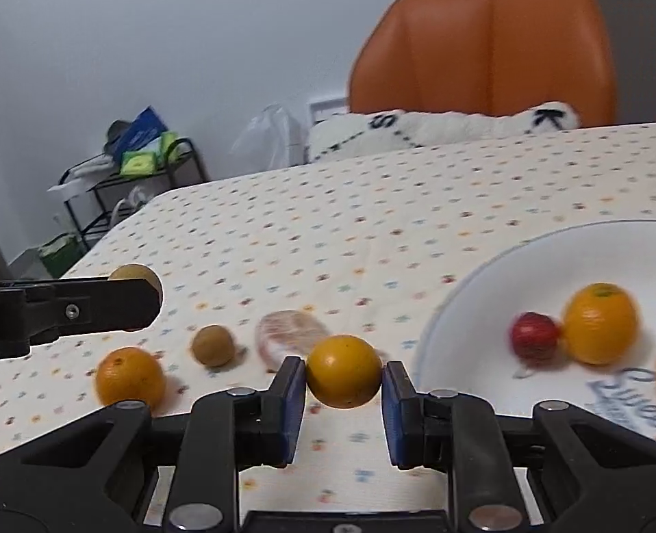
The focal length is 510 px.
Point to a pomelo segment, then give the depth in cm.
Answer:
[288, 334], 28.5 cm

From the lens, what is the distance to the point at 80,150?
215.3 cm

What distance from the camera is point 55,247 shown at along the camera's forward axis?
2118 millimetres

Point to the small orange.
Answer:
[344,369]

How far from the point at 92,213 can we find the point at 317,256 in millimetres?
2111

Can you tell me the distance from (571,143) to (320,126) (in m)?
0.52

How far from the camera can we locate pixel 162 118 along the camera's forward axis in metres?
1.97

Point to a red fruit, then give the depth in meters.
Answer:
(536, 337), 0.222 meters

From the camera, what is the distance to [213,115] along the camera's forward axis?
192.2 centimetres

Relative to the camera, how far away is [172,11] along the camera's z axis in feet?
5.61

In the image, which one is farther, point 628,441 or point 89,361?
point 89,361

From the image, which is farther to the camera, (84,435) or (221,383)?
(221,383)

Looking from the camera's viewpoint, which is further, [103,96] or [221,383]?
[103,96]

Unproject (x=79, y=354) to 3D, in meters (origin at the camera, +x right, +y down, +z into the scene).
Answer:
(-0.193, 0.069, 0.360)

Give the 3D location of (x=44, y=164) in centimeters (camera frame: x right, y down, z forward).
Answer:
(-143.2, -49.8, 225.2)

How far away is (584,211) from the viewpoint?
34.5 centimetres

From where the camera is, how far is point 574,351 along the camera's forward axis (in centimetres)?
21.7

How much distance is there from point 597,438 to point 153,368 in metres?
0.26

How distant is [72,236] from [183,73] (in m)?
0.92

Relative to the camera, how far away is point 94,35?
1.82m
